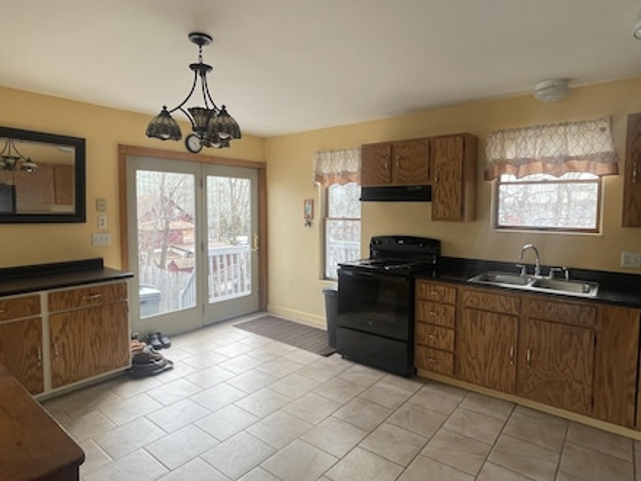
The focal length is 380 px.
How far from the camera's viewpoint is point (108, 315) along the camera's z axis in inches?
125

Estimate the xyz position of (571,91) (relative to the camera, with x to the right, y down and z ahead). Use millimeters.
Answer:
(1949, -1160, 2878)

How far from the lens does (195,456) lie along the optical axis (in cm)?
228

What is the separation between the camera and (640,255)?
269cm

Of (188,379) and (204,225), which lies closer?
(188,379)

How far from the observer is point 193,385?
123 inches

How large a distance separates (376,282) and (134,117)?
2877 millimetres

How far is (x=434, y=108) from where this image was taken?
3585mm

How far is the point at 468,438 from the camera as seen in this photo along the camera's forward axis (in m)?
2.45

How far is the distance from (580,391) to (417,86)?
8.09ft

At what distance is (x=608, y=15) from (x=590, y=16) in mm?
76

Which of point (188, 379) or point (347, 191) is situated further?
point (347, 191)

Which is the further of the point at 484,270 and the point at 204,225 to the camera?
the point at 204,225

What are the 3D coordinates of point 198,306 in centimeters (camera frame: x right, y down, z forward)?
(-141, 77, 451)

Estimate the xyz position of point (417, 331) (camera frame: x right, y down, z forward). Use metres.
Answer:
(0.84, 0.78, 3.29)

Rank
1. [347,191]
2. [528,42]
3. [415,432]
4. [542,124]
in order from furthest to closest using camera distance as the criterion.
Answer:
[347,191] > [542,124] > [415,432] > [528,42]

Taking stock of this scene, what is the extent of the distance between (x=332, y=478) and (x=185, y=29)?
2539 mm

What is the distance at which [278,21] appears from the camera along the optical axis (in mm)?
1939

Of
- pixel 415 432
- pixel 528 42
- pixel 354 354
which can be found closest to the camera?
pixel 528 42

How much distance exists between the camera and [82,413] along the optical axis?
2744 millimetres

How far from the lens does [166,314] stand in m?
4.22

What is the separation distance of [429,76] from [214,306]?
3.47 m

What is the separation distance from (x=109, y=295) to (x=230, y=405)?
1.35 meters
